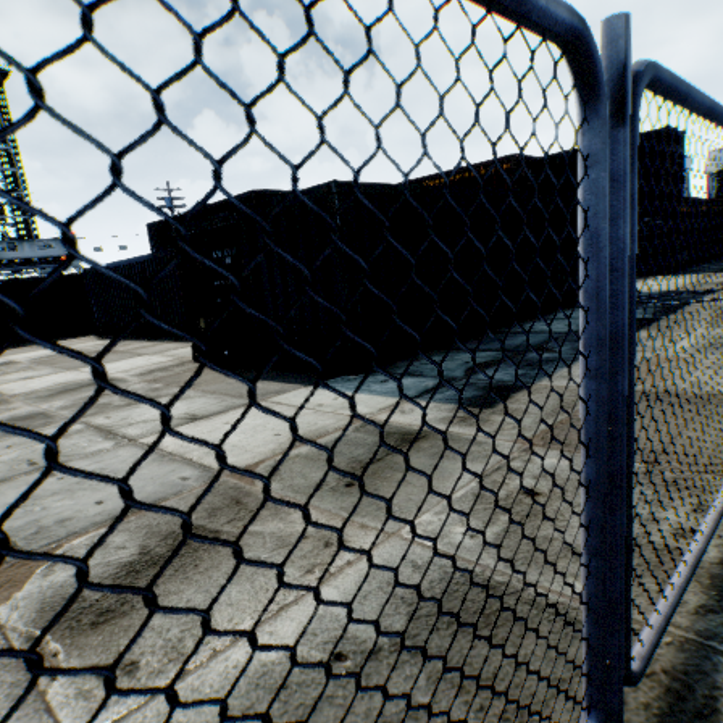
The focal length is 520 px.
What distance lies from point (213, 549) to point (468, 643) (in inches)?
70.9

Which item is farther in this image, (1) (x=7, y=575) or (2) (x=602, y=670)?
(1) (x=7, y=575)

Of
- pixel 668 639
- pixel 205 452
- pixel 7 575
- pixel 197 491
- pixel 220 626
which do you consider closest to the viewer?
pixel 668 639

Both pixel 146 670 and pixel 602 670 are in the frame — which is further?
pixel 146 670

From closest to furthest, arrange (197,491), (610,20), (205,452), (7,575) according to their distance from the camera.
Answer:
(610,20), (7,575), (197,491), (205,452)

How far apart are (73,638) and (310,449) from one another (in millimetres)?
2776

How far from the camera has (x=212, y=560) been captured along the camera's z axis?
3.20 metres

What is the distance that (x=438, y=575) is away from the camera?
283 cm

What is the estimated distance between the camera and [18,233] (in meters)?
58.7

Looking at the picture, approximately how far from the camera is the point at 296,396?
7.43 m

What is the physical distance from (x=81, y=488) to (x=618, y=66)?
504 centimetres

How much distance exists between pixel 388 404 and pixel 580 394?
16.7ft

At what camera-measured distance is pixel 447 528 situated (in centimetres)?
332

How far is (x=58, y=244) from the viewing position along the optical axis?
53.4 meters

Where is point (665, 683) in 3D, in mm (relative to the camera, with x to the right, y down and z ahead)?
(1186, 1266, 1995)

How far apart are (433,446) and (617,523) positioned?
334cm

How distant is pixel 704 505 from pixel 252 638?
11.8 ft

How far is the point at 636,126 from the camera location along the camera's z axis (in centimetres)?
143

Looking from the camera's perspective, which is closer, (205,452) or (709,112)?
(709,112)

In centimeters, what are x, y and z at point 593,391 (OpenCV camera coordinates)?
(61, 8, 138)

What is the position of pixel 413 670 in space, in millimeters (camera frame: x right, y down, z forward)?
(223, 1340, 2163)

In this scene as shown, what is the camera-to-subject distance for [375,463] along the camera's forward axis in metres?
4.55

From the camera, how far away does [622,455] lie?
4.90 feet
